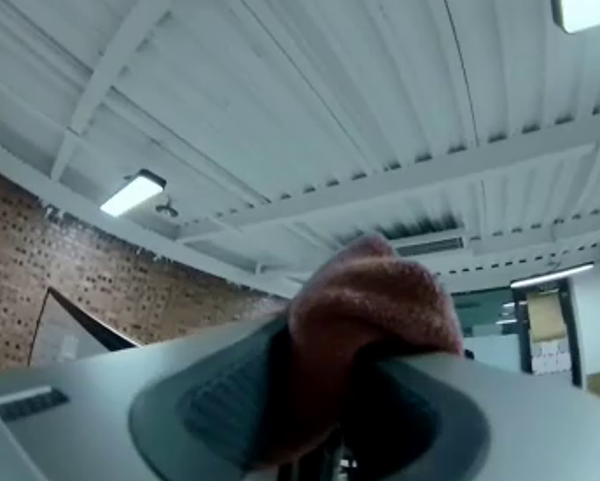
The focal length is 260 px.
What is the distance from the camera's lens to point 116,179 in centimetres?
237.6

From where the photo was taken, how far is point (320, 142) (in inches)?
63.57

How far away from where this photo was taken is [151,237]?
310.9 centimetres

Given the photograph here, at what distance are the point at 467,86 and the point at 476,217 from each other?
163.8 cm

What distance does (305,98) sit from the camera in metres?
1.291

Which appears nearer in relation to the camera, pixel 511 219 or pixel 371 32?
pixel 371 32

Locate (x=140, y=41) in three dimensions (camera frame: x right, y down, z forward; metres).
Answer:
(-0.773, -0.901, 0.923)

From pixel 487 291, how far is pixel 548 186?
2898mm

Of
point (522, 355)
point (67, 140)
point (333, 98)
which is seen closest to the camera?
point (333, 98)

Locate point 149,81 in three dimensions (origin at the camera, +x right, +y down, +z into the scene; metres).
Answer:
(-0.886, -0.880, 1.238)

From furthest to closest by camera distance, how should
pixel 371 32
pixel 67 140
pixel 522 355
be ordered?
pixel 522 355
pixel 67 140
pixel 371 32

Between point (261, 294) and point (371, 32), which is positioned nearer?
point (371, 32)

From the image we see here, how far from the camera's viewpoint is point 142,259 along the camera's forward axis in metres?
3.001

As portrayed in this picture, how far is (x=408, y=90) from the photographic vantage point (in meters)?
1.136

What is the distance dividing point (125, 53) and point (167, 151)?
92.5 cm

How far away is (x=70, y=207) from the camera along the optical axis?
7.696ft

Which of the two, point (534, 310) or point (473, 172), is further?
point (534, 310)

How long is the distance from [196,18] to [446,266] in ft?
14.451

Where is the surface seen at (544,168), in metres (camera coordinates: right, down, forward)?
(1.866, -0.468, 1.511)

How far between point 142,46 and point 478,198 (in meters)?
2.626

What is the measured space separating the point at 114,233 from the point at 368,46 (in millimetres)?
3129

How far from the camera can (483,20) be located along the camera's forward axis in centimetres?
71.7

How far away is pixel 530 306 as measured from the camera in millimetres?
3472
